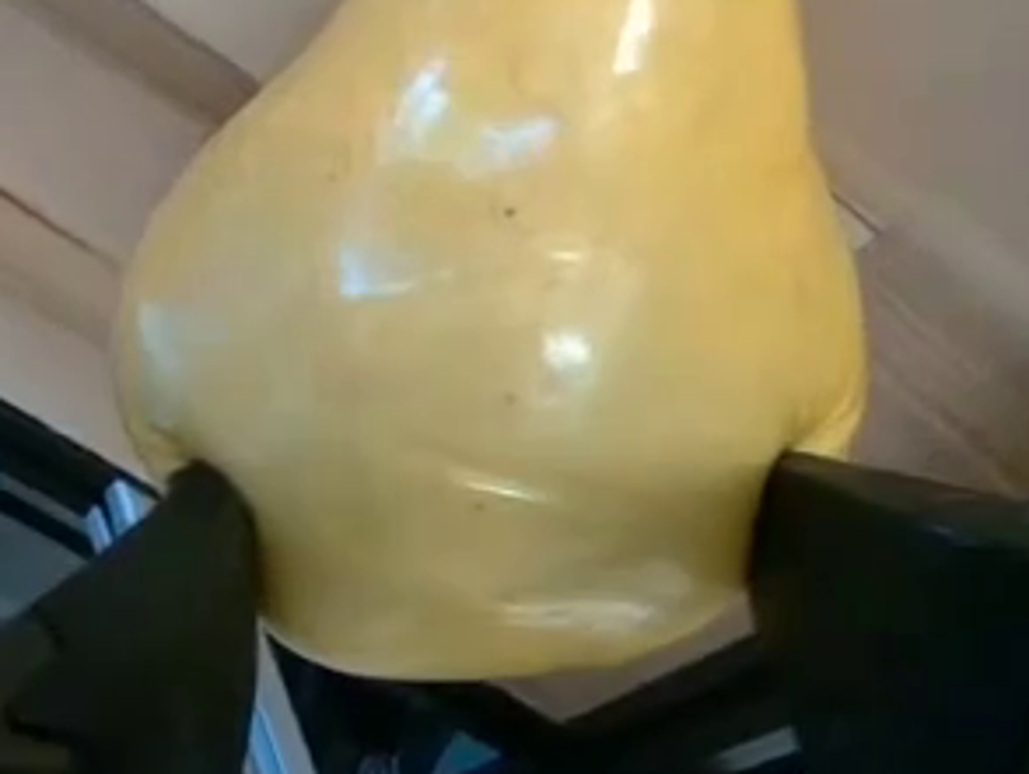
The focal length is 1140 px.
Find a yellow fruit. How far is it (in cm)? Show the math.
Pixel: (488, 320)
Endpoints: (308, 47), (782, 446)
Size in the image = sqrt((782 - 308)^2 + (446 - 47)^2) = 620 px
True size: about 5.5 cm
Depth = focal length * true size / size in the image = 1140 * 5.5 / 620 = 10.1 cm
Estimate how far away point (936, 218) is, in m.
0.129
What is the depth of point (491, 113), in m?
0.092
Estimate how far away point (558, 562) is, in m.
0.099
